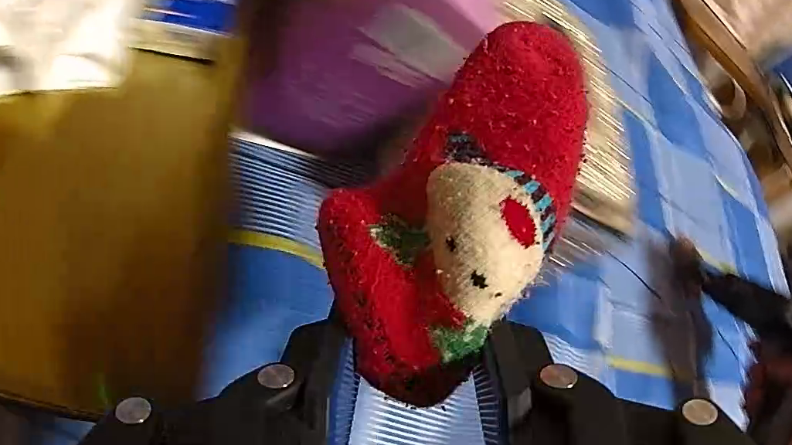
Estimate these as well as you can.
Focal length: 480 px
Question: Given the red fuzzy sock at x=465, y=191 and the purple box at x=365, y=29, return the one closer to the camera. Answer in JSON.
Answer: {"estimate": "red fuzzy sock"}

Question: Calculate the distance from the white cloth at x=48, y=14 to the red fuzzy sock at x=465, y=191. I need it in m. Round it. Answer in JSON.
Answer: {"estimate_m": 0.21}

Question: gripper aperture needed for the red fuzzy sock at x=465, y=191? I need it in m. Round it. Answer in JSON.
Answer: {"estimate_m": 0.04}

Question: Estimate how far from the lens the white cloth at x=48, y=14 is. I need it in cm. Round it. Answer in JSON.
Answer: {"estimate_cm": 17}

